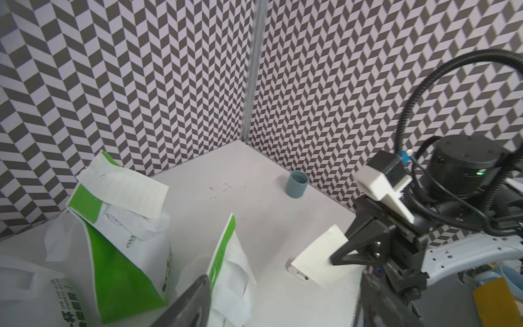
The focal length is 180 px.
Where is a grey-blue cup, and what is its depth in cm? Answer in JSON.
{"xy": [298, 178], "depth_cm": 69.7}
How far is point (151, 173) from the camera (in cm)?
61.4
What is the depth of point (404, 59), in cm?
51.7
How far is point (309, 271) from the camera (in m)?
0.25
